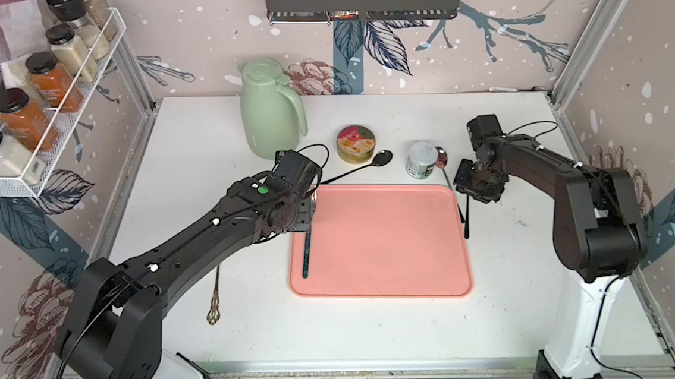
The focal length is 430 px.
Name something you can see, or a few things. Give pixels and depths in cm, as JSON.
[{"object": "black lid spice jar", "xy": [68, 4], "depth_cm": 79.8}, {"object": "clear plastic bag", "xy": [18, 16], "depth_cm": 71.5}, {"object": "beige spice jar", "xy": [69, 50], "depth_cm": 77.1}, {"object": "clear acrylic spice rack", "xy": [22, 173], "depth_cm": 63.2}]
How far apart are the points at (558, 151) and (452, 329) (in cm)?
56.3
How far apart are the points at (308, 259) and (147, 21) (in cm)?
71.1
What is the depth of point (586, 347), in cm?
61.2
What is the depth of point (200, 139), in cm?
114.7
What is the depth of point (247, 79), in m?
0.95
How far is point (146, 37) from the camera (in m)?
1.10
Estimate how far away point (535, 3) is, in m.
1.08
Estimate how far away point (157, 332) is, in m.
0.44
